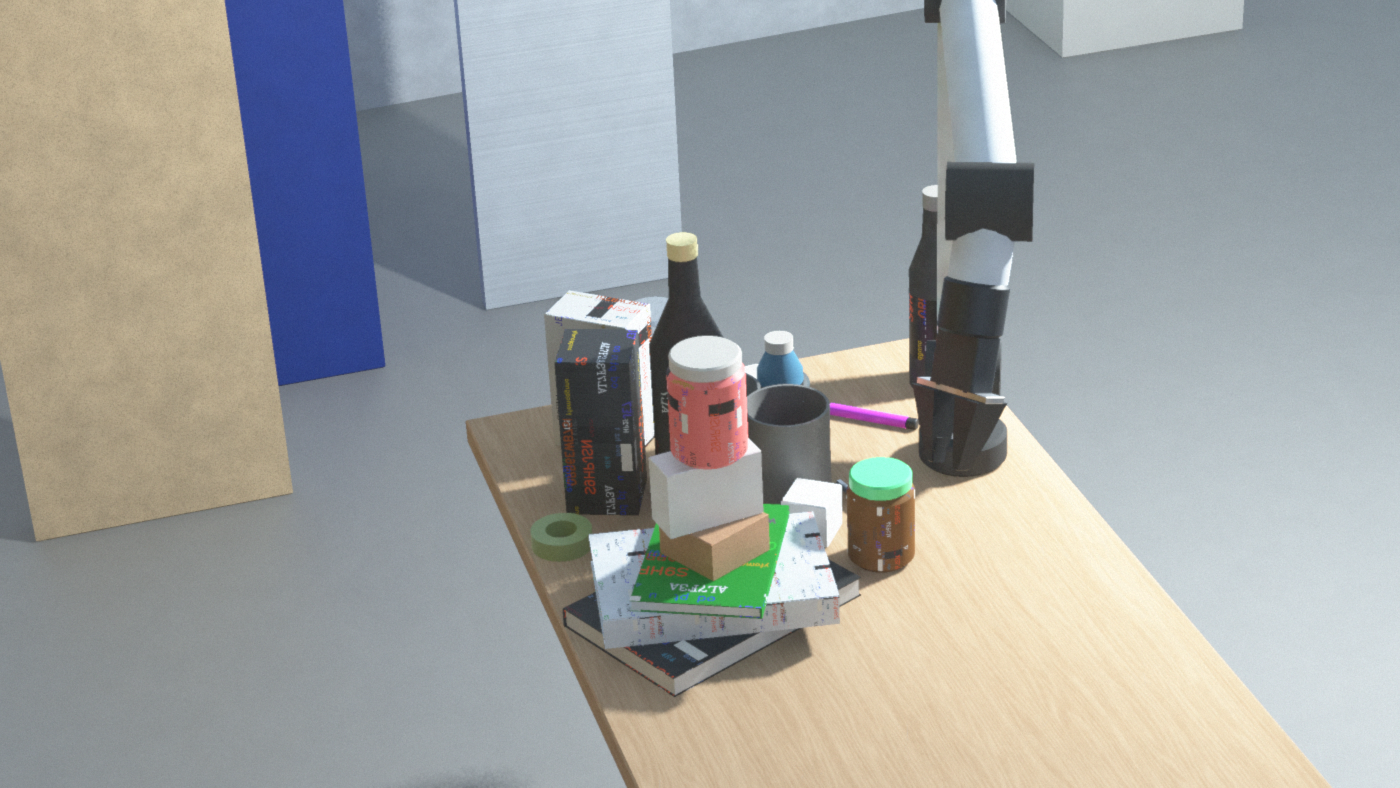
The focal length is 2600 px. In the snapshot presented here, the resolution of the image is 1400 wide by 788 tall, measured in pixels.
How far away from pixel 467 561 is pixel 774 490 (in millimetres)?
1179

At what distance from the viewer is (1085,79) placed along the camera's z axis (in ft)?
17.018

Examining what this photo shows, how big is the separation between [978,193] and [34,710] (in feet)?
5.718

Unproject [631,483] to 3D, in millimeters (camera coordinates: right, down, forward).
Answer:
(-69, 91, 2640)

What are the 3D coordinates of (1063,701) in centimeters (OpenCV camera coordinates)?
(32.8, 27.7, 234.8)

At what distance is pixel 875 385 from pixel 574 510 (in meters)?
0.407

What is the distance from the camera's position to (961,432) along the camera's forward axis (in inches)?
90.55

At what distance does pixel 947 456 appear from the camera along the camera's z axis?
268.6 cm

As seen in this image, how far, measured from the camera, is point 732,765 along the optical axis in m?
2.287

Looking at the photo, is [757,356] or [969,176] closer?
[969,176]

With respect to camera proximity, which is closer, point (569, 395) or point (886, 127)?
point (569, 395)

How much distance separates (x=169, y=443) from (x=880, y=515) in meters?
1.613

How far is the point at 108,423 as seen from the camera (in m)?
3.767

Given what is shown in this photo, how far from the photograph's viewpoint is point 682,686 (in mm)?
2384

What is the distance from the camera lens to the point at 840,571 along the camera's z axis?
8.244 feet

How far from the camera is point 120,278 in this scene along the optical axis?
12.041 ft

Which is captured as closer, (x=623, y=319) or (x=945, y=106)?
(x=945, y=106)
